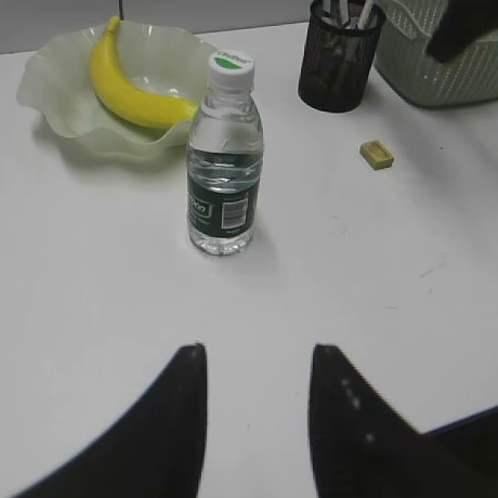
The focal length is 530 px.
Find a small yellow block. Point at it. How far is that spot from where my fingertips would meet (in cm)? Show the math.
Where the fingertips would meet: pixel (258, 397), depth: about 12.0 cm
Small yellow block: pixel (374, 151), depth: about 55.6 cm
Forward = object depth - fingertip depth = 55.6 - 12.0 = 43.6 cm
Right of the fingertips: about 13.1 cm
Down from the fingertips: about -12.8 cm
Total distance = sqrt(forward^2 + right^2 + down^2) = sqrt(43.6^2 + 13.1^2 + (-12.8)^2) = 47.3 cm
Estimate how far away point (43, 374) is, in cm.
37.5
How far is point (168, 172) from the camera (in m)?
0.53
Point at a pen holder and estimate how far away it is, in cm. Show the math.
Pixel: (338, 53)
Opposite edges: (305, 49), (372, 60)
Size in the image = sqrt((372 - 305)^2 + (60 - 49)^2) = 68 px
Actual size: about 7.4 cm
Distance from the camera = focal length * actual size / size in the image = 530 * 7.4 / 68 = 57.7 cm
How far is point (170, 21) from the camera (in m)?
0.69
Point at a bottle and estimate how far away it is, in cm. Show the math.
Pixel: (225, 141)
Opposite edges: (187, 153), (262, 153)
Size in the image = 262 - 187 = 75 px
Actual size: about 5.5 cm
Distance from the camera = focal length * actual size / size in the image = 530 * 5.5 / 75 = 38.9 cm
